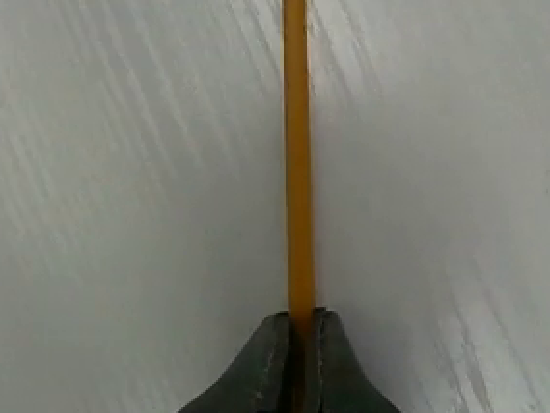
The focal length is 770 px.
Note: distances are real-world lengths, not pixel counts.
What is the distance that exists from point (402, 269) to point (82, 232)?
6.3 centimetres

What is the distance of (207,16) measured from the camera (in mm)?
146

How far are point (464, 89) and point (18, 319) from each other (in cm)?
9.8

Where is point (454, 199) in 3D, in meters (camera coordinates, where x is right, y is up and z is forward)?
(0.035, 0.001, 0.145)

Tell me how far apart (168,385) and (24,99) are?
62 mm

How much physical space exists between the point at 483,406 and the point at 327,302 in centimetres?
3.7

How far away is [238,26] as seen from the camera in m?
0.146

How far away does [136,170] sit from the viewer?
5.89 inches

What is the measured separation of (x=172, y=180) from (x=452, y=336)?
62mm

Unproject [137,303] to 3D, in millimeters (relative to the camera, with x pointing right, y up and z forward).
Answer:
(-27, -19, 152)

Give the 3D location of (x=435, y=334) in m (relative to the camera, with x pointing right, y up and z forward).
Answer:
(0.031, -0.025, 0.147)

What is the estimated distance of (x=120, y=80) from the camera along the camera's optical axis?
14.8 centimetres

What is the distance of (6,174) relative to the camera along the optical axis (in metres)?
0.152

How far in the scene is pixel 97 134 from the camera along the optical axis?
0.150 m

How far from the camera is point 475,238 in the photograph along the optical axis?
0.145 metres

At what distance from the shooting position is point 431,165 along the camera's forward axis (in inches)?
5.71

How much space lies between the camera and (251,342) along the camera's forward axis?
12.4 cm

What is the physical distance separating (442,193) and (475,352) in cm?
3.2
